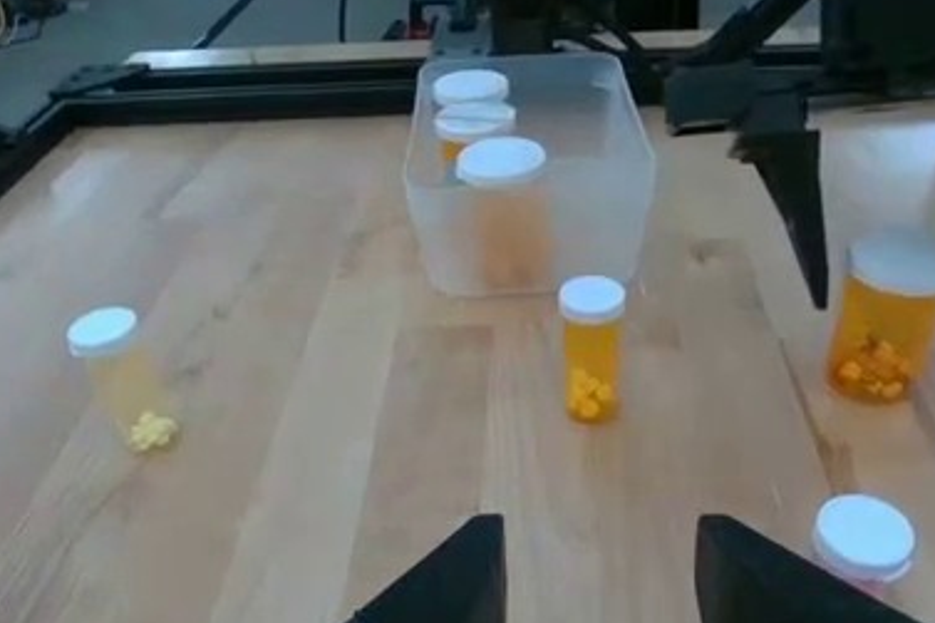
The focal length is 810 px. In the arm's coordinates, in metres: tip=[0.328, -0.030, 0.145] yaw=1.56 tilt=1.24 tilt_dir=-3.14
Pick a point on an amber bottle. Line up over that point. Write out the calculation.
Amber bottle: at (889, 321)
Going straight down, the gripper lands: below the image
Offset right in the image ≈ 0.133 m
Offset up in the image ≈ 0.207 m
Image right, in the arm's axes = (cos(yaw), sin(yaw)) = (cos(1.56), sin(1.56)) = (0.011, 1.000)
Image up, in the arm's axes = (-sin(yaw), cos(yaw)) = (-1.000, 0.011)
Move = offset right × image right + offset up × image up = 0.133 × (0.011, 1.000) + 0.207 × (-1.000, 0.011) = (-0.206, 0.135) m
Target = tip + move = (0.328, -0.030) + (-0.206, 0.135) = (0.122, 0.105) m
Length of the move = √((-0.206)² + 0.135²) = 0.246 m
Lined up to begin with (within 0.02 m)? 0.246 ≥ 0.02, so no
